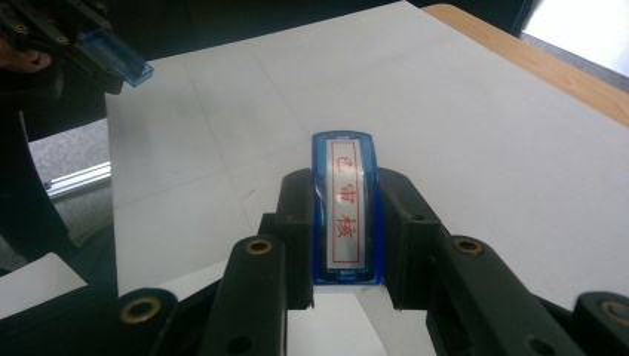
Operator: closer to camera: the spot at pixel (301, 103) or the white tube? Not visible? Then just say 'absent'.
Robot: absent
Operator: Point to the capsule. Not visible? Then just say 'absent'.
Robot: absent
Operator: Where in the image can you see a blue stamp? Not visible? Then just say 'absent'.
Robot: (344, 223)
